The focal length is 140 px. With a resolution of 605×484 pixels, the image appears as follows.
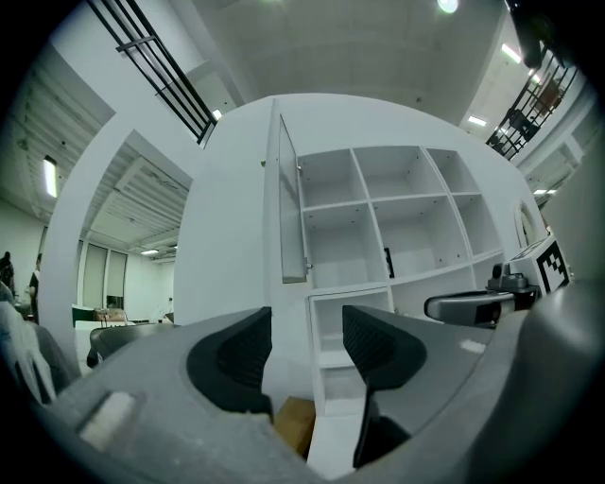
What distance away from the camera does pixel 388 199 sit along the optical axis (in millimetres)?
507

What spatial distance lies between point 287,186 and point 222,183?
97.4cm

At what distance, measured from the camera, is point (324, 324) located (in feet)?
2.048

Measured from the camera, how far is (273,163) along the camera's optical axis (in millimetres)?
293

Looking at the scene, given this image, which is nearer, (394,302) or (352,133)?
(394,302)

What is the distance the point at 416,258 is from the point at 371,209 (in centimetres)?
41.3

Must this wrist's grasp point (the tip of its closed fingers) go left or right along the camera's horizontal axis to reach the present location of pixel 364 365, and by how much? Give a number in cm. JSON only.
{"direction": "right", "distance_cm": 2.4}

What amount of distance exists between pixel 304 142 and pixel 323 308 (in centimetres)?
116.8

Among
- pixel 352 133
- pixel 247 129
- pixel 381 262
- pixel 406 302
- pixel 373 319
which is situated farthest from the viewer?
pixel 247 129

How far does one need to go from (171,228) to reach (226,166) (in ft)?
8.411

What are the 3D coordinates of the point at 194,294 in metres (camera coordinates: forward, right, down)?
(0.826, -0.778, 0.386)

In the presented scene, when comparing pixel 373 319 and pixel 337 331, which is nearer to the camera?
pixel 373 319

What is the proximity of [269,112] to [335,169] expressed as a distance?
130.3 cm

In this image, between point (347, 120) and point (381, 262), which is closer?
point (381, 262)

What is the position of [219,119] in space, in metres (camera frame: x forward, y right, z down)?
(1.561, -1.262, -1.803)

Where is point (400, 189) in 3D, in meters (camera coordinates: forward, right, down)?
(0.753, 0.589, -0.311)

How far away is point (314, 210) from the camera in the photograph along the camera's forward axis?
21.87 inches

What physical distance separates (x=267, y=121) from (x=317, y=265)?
153.4cm

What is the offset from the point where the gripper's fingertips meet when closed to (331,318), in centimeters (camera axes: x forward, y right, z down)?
(51.8, 12.1, 32.2)

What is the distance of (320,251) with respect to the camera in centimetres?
73.2

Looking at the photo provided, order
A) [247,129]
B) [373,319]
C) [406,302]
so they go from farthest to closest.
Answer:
[247,129], [406,302], [373,319]

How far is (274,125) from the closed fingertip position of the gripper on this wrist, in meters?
0.448

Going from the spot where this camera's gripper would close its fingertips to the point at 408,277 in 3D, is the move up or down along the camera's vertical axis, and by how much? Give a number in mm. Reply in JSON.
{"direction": "down", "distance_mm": 80}

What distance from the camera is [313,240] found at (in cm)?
75.6

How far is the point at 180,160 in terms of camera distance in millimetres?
997

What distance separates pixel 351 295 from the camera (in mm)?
445

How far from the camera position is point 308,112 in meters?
1.143
